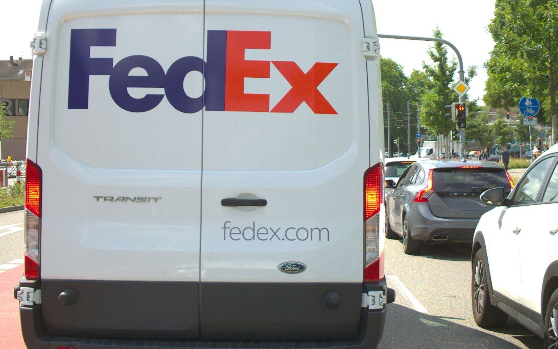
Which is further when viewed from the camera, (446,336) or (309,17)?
(446,336)

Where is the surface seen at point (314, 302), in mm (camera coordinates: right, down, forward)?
(188, 666, 5095)

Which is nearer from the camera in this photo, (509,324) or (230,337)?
(230,337)

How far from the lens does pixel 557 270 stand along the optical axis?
6.40 metres

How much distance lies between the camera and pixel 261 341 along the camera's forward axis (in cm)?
511

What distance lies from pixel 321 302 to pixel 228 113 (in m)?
1.08

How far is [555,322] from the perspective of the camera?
6.59 metres

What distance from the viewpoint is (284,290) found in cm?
509

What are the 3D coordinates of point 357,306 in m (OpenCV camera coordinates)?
(0.42, 0.69, 5.13)

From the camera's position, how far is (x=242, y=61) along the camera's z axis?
17.0 ft

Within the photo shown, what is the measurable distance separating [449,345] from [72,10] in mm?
4352

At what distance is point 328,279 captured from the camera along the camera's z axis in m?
5.15

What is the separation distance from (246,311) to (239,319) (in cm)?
6

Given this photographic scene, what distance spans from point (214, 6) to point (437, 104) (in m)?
36.4

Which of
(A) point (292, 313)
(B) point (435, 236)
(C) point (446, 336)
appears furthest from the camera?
(B) point (435, 236)

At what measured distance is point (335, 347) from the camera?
5.05 metres

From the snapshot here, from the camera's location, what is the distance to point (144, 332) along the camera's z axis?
5.11 metres

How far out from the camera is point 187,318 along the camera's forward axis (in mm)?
5070

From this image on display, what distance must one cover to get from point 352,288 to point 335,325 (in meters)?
0.21

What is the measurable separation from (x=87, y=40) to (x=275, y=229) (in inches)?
55.1

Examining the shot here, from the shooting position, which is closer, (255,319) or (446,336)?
(255,319)

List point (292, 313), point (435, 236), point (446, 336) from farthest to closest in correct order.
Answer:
point (435, 236) > point (446, 336) > point (292, 313)

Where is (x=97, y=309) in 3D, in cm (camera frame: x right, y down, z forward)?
(-93, 71, 516)
